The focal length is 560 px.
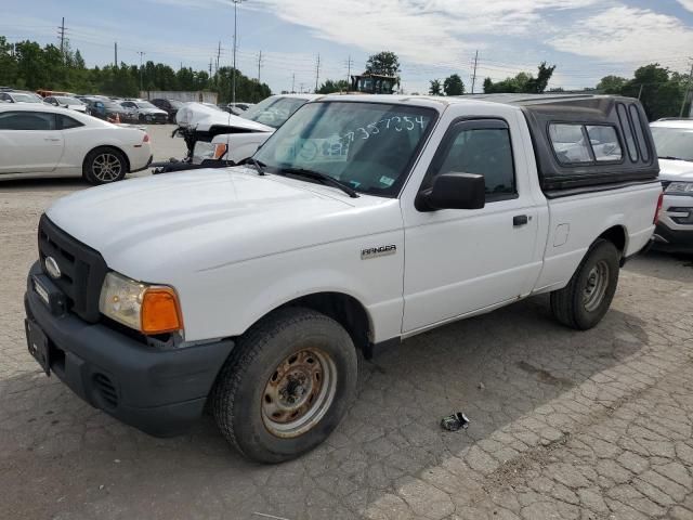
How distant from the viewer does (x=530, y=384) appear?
3.94 meters

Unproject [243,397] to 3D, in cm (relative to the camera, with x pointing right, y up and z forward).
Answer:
(-47, -63, 257)

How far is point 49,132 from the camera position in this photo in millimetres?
9945

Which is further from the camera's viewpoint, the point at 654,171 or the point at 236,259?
the point at 654,171

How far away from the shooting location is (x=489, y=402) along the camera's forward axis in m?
3.64

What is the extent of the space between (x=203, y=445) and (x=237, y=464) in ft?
0.87

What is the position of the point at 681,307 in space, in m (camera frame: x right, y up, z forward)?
(3.46, -0.49, 5.79)

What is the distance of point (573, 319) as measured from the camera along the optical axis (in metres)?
4.79

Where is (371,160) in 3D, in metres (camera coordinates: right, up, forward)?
(0.15, 0.59, 3.32)

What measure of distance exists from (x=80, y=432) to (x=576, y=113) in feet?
13.5

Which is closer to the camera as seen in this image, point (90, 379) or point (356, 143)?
point (90, 379)

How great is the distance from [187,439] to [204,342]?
95 centimetres

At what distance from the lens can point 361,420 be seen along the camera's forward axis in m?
3.35

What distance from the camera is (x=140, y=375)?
2.29 m

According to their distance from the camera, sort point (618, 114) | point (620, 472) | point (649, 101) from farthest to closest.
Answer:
point (649, 101), point (618, 114), point (620, 472)

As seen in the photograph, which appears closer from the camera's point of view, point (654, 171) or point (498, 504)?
point (498, 504)

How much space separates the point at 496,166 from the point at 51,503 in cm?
311

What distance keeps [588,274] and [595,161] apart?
92 centimetres

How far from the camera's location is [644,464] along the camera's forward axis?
121 inches

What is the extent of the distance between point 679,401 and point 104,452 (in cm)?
363

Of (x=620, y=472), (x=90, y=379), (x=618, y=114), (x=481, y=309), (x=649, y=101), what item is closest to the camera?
(x=90, y=379)

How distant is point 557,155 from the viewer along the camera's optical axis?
4086 mm

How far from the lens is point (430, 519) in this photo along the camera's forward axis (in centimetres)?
258
